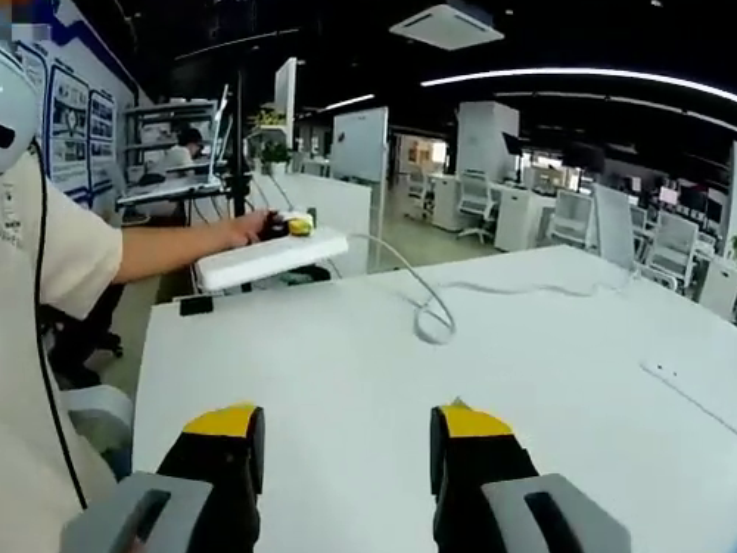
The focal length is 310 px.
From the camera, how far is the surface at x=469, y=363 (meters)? I'd estimate 0.329 m.
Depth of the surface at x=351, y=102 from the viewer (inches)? That's 207.4 in.
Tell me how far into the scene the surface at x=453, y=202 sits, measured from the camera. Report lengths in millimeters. Maybe 4156 mm.
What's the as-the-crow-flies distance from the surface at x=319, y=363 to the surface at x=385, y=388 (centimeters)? roughly 7.5 cm
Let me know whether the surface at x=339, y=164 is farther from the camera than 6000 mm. No
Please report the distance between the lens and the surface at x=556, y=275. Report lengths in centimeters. 63.4 cm or so.
